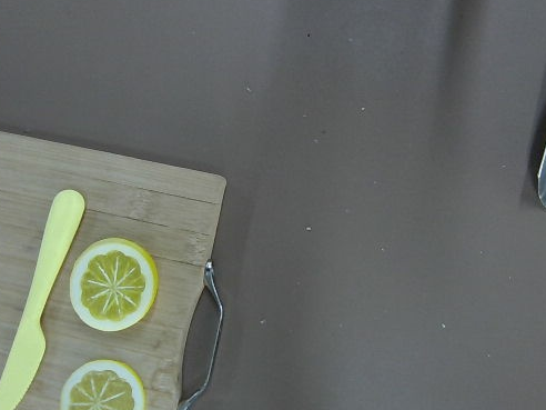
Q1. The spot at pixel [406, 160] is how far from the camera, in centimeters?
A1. Approximately 36.7 cm.

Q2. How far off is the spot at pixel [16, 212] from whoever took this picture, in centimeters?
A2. Approximately 38.1 cm.

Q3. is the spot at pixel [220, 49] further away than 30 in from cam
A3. no

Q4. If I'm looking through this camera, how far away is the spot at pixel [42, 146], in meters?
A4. Close to 0.382 m.

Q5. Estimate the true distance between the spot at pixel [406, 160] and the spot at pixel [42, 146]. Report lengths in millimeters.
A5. They're about 264 mm apart.

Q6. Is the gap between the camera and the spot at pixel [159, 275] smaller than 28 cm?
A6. no

